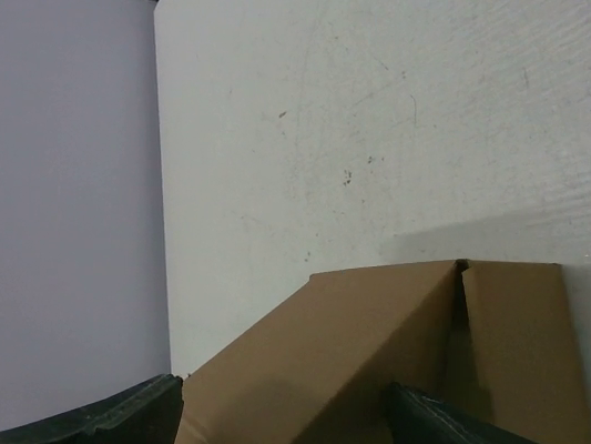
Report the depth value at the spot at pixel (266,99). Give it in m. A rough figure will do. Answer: 0.41 m
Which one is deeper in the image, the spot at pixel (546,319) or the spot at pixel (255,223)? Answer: The spot at pixel (255,223)
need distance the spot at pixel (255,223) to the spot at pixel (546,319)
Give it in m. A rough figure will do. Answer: 0.29 m
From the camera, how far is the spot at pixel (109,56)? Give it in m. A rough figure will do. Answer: 0.74 m
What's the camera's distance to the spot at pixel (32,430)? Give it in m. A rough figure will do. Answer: 0.08 m
